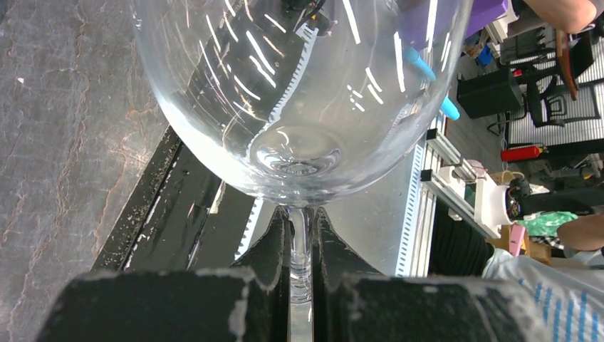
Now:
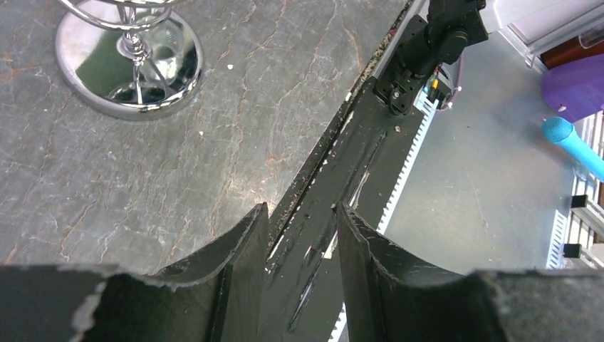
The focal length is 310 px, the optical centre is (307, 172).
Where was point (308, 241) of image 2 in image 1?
[190, 198]
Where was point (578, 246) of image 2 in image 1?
[430, 171]
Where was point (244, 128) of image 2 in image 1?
[89, 73]
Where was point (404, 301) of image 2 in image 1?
on the gripper
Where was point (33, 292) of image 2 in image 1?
on the gripper
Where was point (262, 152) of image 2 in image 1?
[119, 103]
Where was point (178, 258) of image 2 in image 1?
[16, 244]
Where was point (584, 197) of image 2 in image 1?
[435, 129]
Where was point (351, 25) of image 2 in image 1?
out of view
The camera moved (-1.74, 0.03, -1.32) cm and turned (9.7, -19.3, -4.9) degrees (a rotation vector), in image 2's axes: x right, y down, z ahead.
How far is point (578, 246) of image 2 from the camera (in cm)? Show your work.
Same point in image 1: (430, 171)
Lens distortion: small
Without the rotation = (430, 171) rotated by (-9.7, 19.3, 4.9) degrees = (577, 249)
Disparity in y = 249 - 246 = 3 px, too small to triangulate
Depth ~ 57.1 cm
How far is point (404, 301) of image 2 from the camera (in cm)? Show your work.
Same point in image 1: it moves with the camera, so can't triangulate
Depth ~ 4.9 cm
